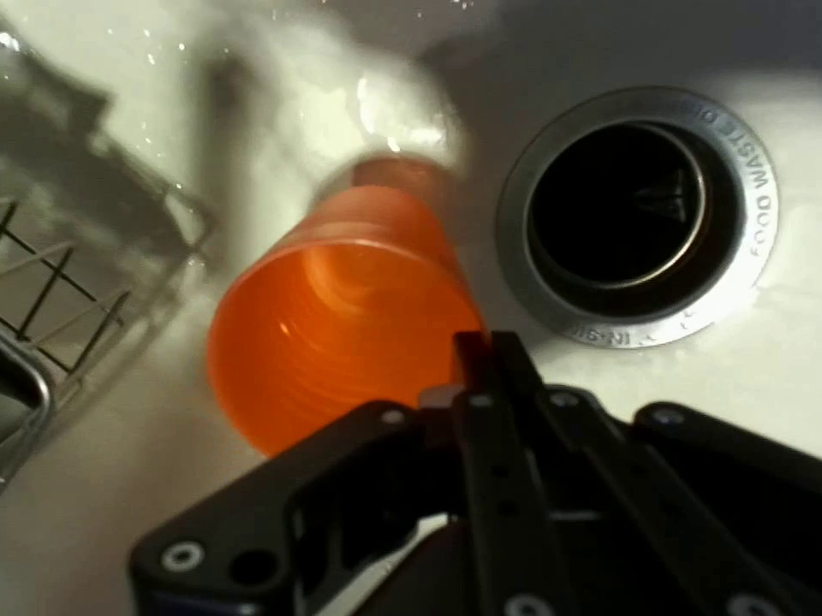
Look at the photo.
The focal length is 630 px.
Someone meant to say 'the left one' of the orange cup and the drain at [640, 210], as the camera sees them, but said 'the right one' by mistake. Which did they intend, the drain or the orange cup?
the orange cup
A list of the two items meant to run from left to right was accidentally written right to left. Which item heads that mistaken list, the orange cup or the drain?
the drain
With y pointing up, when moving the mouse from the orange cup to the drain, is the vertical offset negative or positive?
positive
